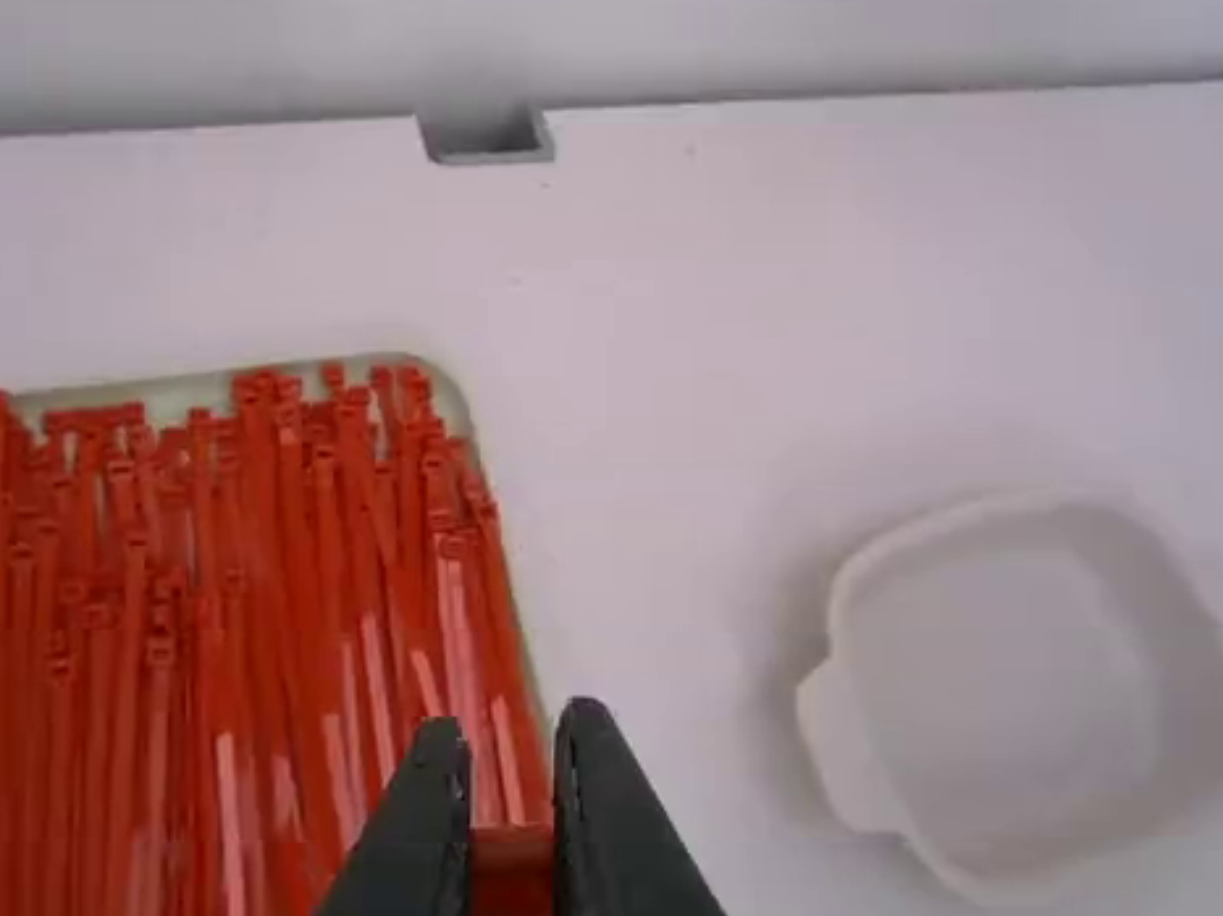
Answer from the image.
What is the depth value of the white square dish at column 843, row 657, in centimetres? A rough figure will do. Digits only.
39

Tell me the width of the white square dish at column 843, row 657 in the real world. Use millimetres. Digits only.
146

